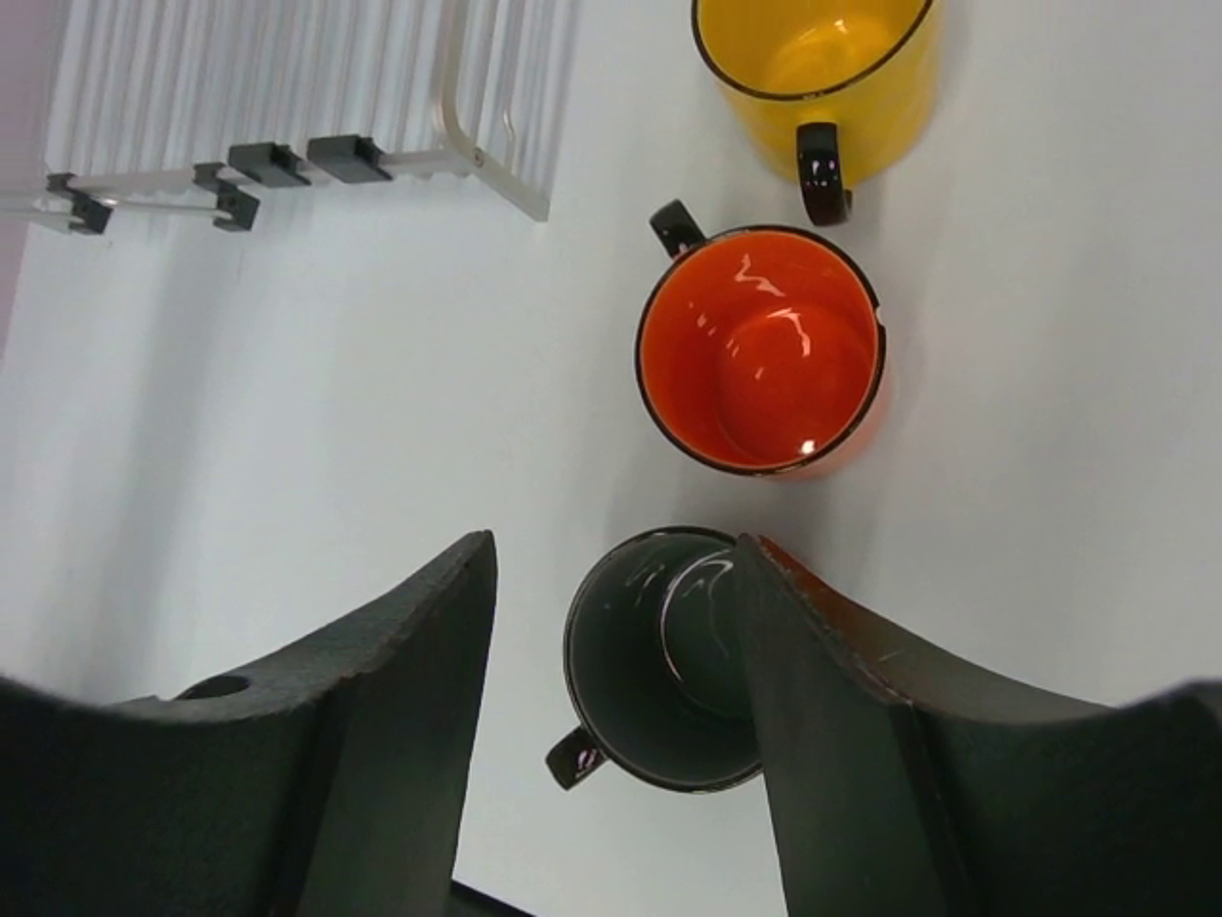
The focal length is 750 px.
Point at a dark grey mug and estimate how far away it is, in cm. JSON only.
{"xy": [655, 679], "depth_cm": 31.1}
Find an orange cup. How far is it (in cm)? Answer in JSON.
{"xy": [760, 339], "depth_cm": 32.4}
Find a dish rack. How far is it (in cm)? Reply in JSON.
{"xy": [193, 106], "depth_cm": 51.7}
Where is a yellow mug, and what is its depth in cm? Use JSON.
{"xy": [821, 128], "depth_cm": 25.9}
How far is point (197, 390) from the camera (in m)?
0.489
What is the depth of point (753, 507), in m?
0.335
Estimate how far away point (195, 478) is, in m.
0.482
